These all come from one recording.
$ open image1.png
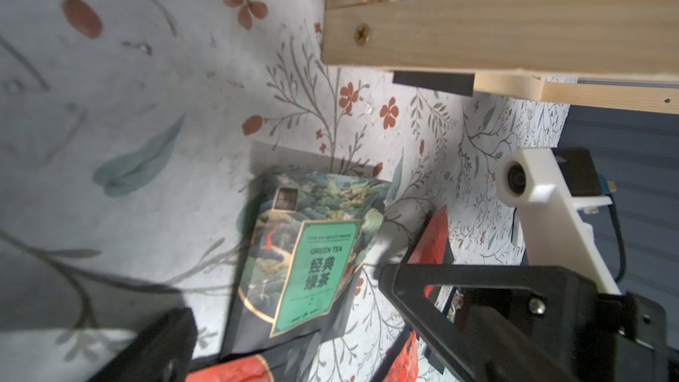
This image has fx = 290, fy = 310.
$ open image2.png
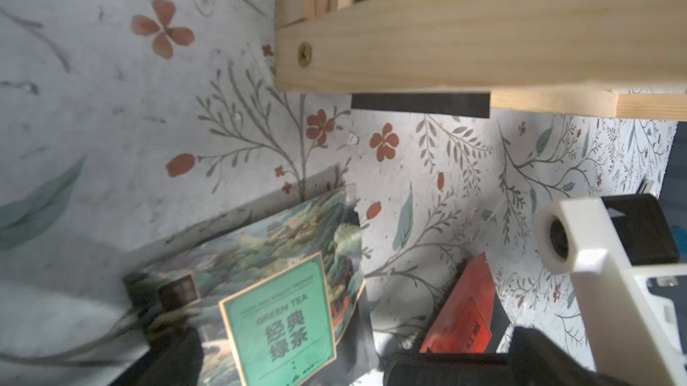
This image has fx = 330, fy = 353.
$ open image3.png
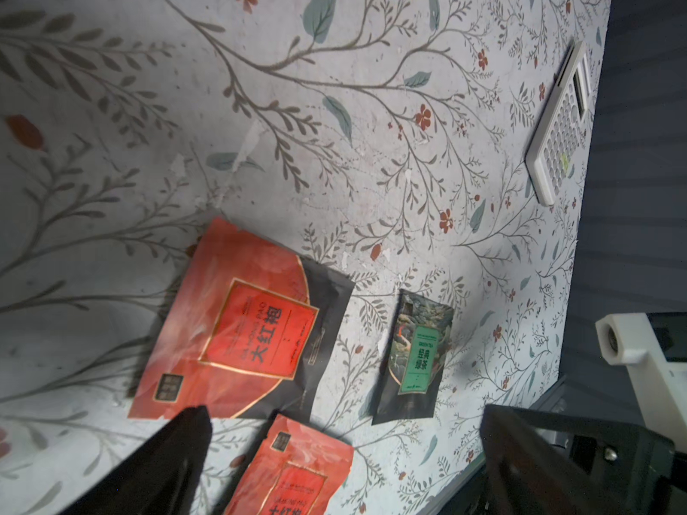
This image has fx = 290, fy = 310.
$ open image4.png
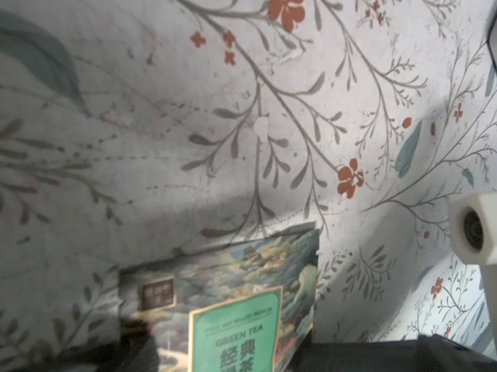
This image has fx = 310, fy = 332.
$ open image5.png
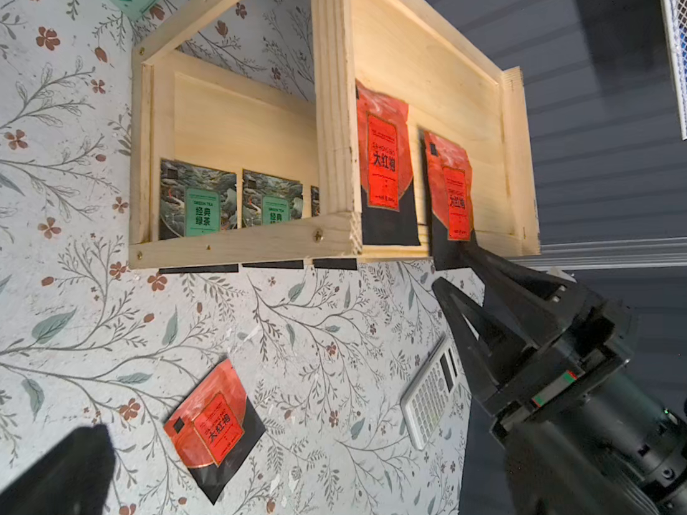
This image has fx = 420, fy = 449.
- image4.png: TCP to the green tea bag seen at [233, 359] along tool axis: 15 mm
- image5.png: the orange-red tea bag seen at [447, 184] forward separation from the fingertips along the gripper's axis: 211 mm
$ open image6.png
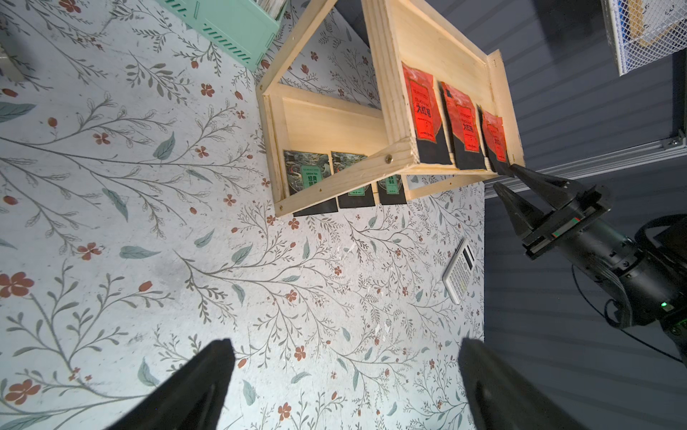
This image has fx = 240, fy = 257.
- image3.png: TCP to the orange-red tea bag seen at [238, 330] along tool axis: 41 mm
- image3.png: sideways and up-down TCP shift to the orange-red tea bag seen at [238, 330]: left by 47 mm, up by 1 mm
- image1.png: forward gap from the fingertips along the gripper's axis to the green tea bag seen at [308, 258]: 29 mm
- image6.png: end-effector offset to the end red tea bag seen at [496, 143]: right by 212 mm, up by 20 mm, forward by 276 mm
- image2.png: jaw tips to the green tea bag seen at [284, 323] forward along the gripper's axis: 24 mm
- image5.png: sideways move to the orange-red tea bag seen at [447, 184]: right by 102 mm
